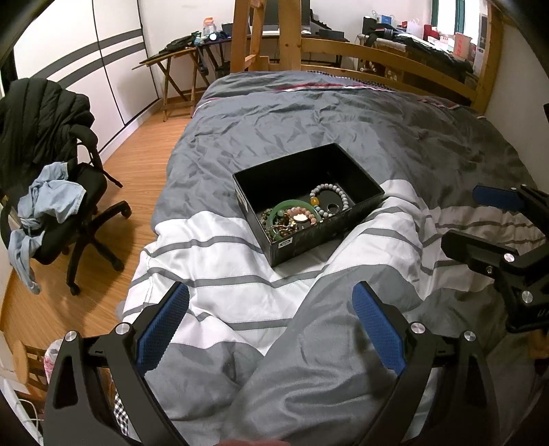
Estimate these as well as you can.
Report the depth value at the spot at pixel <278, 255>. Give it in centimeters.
~24.9cm
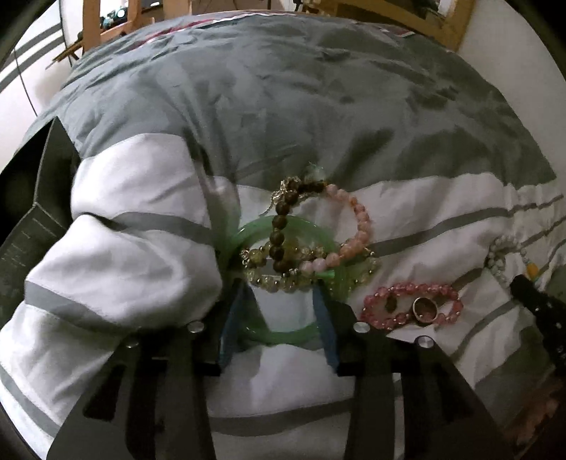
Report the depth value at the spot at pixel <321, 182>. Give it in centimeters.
~14.3cm
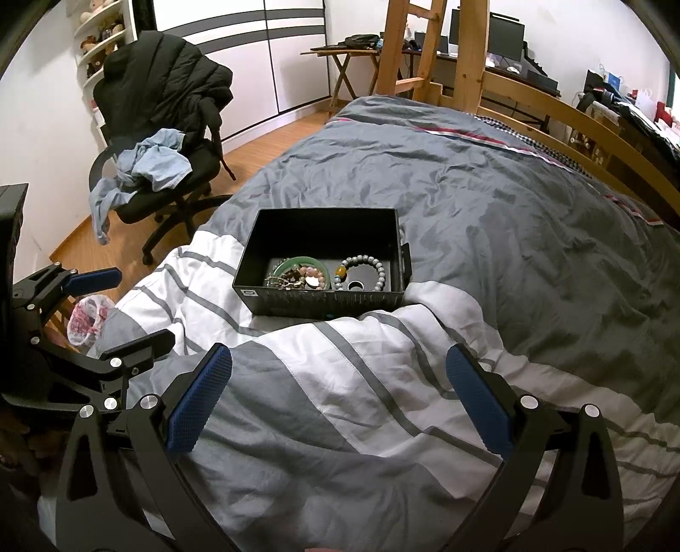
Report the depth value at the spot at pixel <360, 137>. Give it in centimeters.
~53.5cm
